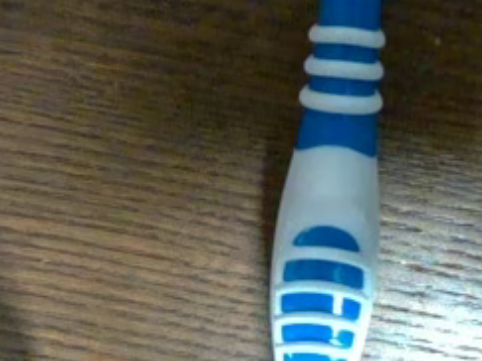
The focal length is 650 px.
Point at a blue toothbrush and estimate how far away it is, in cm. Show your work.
Position in the image: (328, 215)
Edges: (284, 191), (377, 197)
Size in the image = √((377 - 284)² + (197 - 191)²) = 93 px
Actual size ≈ 1.1 cm
Depth = focal length × actual size / size in the image = 650 × 1.1 / 93 = 7.7 cm
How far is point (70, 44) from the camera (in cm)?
8.1
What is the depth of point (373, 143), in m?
0.075
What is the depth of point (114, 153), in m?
0.087
